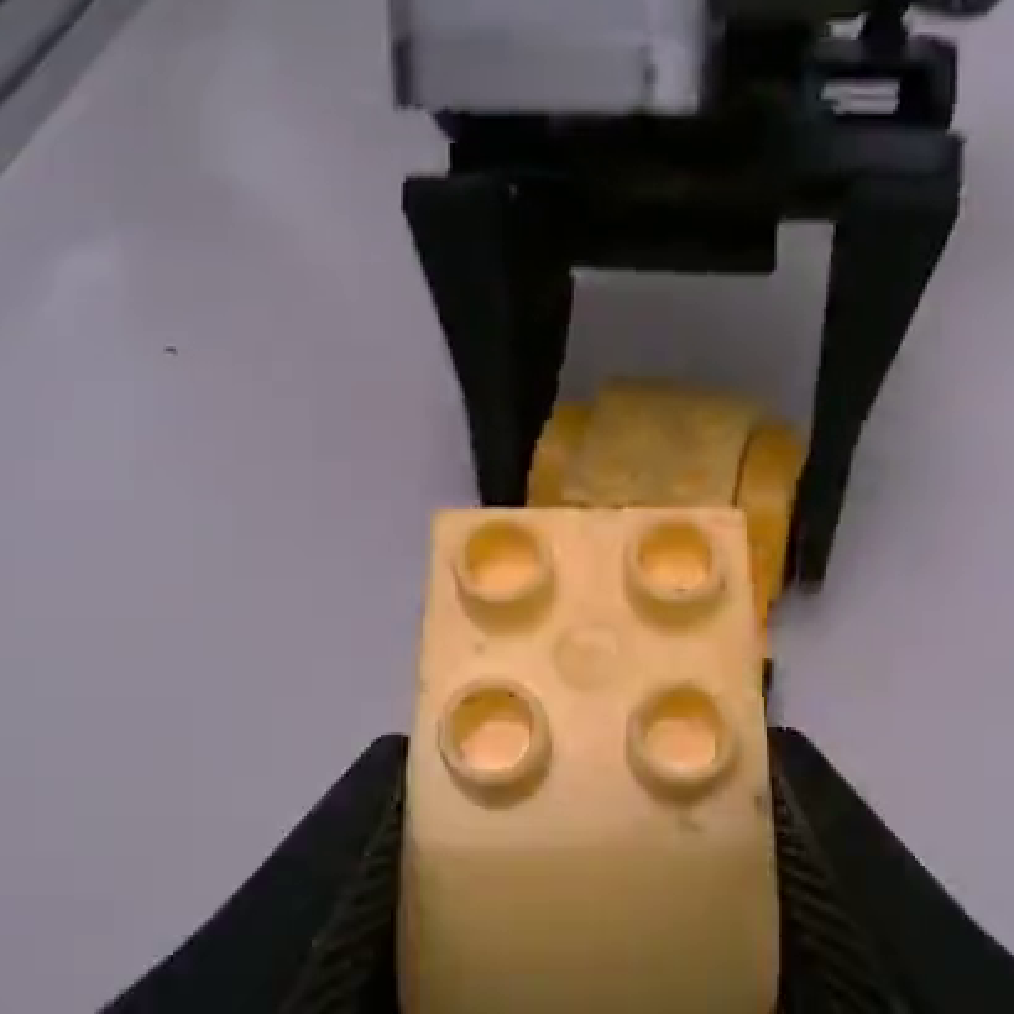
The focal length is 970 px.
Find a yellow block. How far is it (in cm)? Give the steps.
Pixel: (584, 839)
Edges: (409, 761), (765, 761)
Size in pixels = 765 − 409 = 356 px
Physical size ≈ 3.1 cm
Depth = focal length × physical size / size in pixels = 970 × 3.1 / 356 = 8.4 cm
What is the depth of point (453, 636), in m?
0.09
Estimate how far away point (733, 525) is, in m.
0.10
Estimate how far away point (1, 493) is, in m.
0.25
